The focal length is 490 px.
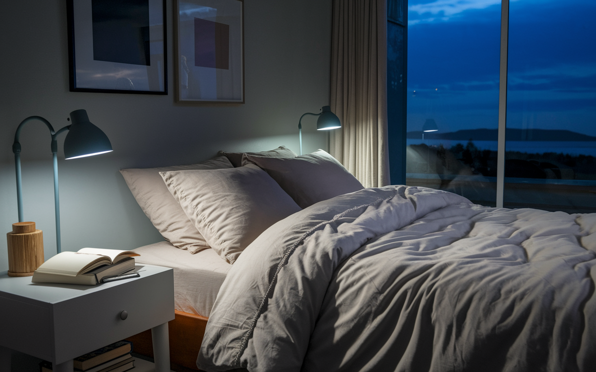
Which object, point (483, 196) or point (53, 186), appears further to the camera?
point (483, 196)

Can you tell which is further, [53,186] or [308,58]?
[308,58]

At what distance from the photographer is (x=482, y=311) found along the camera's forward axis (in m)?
1.39

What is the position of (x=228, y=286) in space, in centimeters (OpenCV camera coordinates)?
(-25, 37, 178)

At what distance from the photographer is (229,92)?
310cm

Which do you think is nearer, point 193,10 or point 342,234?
point 342,234

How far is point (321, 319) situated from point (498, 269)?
1.92 feet

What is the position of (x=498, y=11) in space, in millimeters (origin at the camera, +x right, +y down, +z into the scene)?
(1821, -1584, 4430)

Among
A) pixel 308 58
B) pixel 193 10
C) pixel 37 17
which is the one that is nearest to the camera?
pixel 37 17

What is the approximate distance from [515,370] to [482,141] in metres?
3.53

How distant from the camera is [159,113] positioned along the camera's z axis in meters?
2.61

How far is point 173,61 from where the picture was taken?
270 centimetres

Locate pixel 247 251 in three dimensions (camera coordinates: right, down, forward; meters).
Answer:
(-0.19, 0.25, 1.84)

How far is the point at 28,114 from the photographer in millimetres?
2002

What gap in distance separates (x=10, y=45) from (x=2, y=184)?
55 centimetres

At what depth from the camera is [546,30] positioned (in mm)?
4230

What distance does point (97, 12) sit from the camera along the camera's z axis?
88.6 inches

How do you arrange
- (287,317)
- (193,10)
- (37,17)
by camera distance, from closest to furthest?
1. (287,317)
2. (37,17)
3. (193,10)

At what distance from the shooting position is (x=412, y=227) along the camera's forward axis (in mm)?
2154

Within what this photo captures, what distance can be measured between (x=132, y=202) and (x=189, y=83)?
0.78m

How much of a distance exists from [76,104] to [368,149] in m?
2.66

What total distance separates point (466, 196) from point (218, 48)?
9.40ft

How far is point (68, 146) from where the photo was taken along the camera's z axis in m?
1.70
